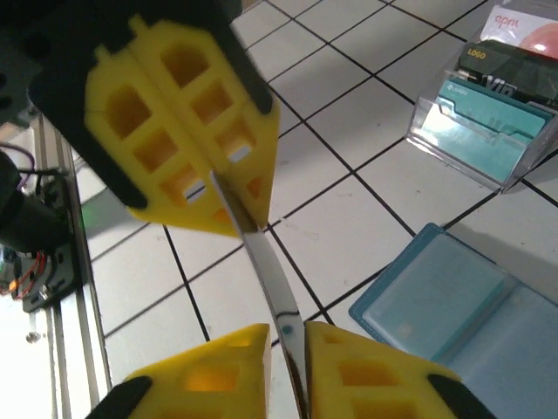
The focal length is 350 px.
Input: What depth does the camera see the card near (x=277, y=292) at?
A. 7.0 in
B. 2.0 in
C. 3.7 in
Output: C
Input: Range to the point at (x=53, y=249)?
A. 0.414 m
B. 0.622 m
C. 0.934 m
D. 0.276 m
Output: A
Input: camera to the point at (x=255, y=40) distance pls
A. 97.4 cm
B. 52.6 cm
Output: B
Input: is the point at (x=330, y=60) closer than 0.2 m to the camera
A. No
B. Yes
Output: A
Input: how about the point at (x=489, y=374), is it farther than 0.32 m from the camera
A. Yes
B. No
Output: B
